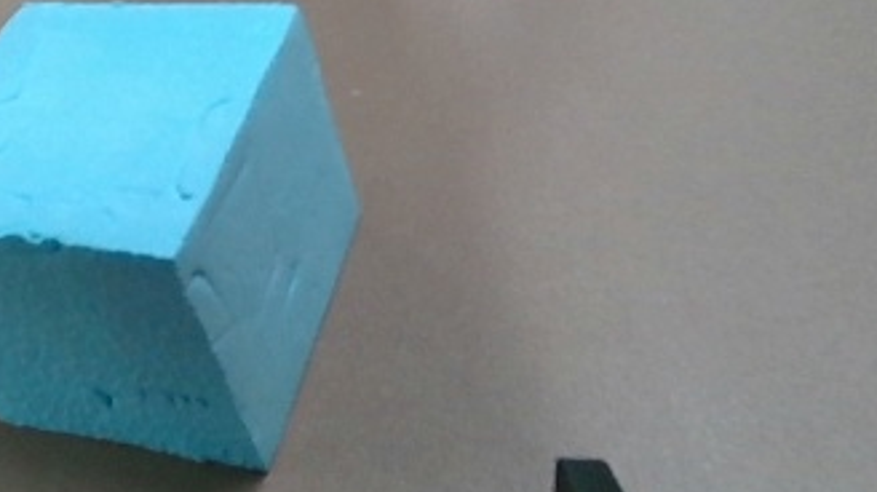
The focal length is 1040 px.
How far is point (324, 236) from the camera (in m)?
0.204
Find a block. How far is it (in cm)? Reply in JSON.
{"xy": [116, 225], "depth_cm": 15.3}
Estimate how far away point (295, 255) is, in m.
0.189
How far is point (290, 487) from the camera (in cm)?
18.0
